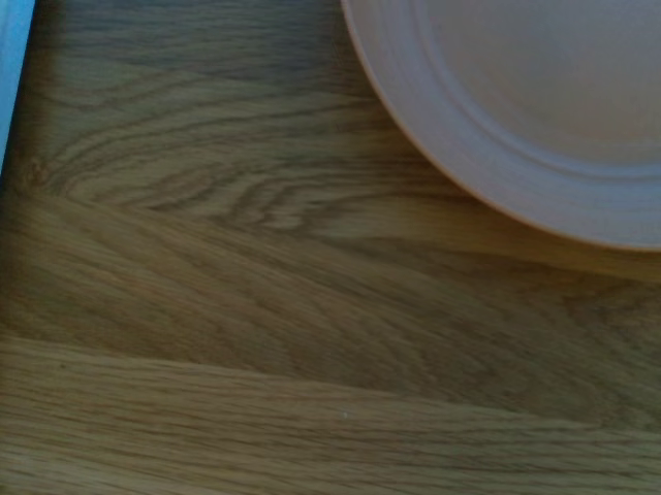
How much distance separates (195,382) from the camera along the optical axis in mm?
210

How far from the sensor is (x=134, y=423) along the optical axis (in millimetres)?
210

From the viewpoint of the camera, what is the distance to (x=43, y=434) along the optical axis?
0.211 m

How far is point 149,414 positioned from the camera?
8.27 inches

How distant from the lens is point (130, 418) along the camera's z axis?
0.690 feet

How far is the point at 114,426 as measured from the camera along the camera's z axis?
21.0 cm

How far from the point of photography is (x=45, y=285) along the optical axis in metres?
0.213
